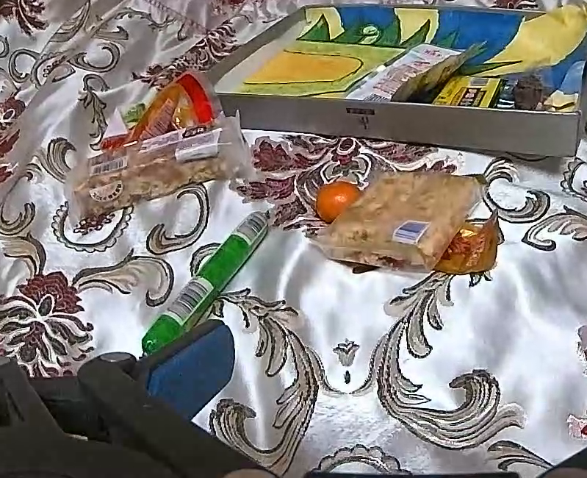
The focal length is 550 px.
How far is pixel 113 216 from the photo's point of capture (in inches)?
16.04

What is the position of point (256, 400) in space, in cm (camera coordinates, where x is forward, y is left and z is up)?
(27.8, 2.2, -8.3)

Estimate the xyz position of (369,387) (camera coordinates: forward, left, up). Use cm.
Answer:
(26.7, -3.6, -7.5)

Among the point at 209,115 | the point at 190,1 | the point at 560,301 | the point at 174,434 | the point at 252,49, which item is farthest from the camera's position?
the point at 190,1

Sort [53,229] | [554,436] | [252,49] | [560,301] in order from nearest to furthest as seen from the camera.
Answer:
[554,436], [560,301], [53,229], [252,49]

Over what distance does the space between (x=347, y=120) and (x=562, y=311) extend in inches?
9.03

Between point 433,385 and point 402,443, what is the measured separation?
0.116ft

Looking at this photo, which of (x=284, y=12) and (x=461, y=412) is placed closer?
(x=461, y=412)

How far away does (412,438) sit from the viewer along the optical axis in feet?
0.780

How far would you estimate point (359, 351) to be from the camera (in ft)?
0.935

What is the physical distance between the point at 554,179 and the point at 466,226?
109mm

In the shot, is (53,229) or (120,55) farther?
(120,55)

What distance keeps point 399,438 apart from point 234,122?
0.882ft

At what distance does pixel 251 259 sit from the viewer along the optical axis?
353 millimetres

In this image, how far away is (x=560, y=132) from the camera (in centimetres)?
34.5

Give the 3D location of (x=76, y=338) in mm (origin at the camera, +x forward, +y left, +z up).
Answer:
(311, 133, -61)

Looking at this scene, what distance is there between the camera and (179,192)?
1.354 feet

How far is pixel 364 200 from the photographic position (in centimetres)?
35.9

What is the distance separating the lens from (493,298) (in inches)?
11.19

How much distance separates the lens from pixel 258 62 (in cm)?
58.8

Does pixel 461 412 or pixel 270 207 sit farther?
pixel 270 207

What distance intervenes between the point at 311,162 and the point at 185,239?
11.8 centimetres

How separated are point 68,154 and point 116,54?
0.644ft
